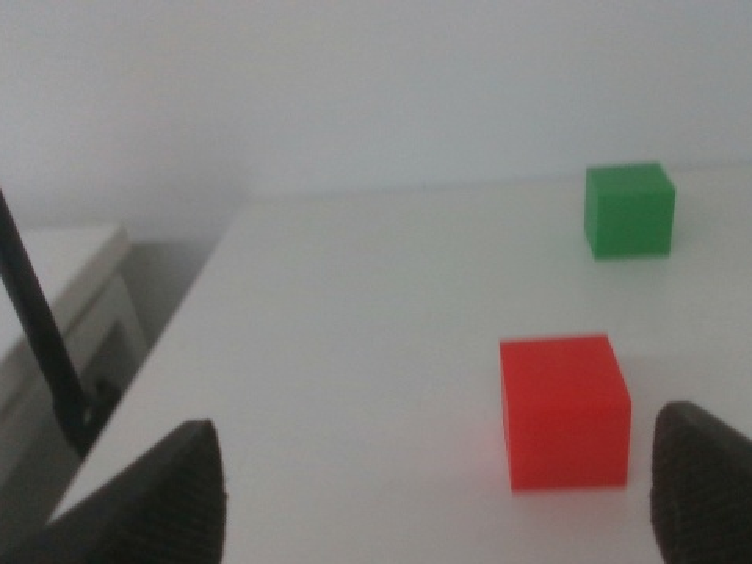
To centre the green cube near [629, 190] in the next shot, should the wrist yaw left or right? right
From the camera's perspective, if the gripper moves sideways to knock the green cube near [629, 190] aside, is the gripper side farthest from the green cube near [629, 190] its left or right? left
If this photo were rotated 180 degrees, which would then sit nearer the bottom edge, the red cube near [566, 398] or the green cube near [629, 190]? the green cube
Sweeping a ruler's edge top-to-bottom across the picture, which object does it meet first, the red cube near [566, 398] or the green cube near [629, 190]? the green cube
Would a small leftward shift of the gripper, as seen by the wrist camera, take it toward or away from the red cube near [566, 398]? away from
